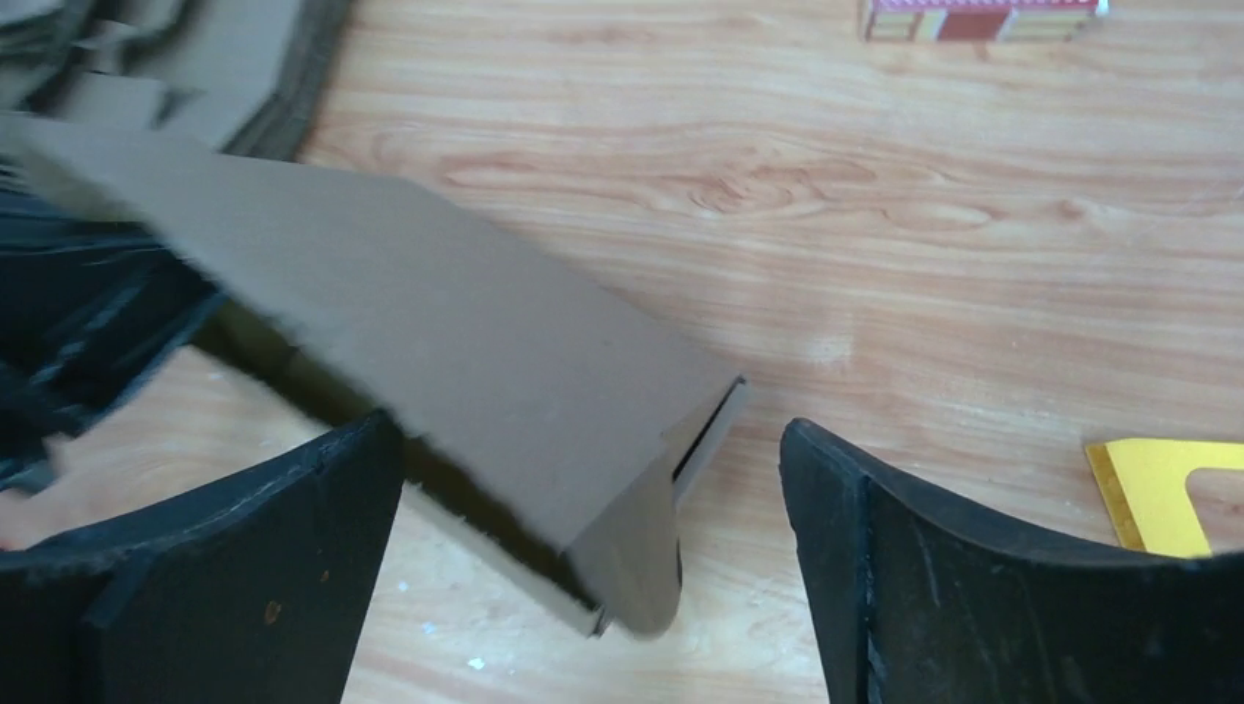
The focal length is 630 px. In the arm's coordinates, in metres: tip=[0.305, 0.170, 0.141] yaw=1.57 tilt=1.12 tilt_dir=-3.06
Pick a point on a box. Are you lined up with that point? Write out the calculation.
Box: pixel (404, 314)
Going straight down, the gripper lands at: (590, 424)
Error right in the image ≈ -0.044 m
Error up in the image ≈ 0.026 m
Image right, in the arm's axes = (cos(yaw), sin(yaw)) = (cos(1.57), sin(1.57)) = (0.001, 1.000)
Image up, in the arm's axes = (-sin(yaw), cos(yaw)) = (-1.000, 0.001)
Move = error right × image right + error up × image up = -0.044 × (0.001, 1.000) + 0.026 × (-1.000, 0.001) = (-0.026, -0.044) m
Target = tip + move = (0.305, 0.170) + (-0.026, -0.044) = (0.279, 0.126) m
Distance to move = √((-0.026)² + (-0.044)²) = 0.051 m
Lined up (within 0.02 m)? 0.051 ≥ 0.02, so no
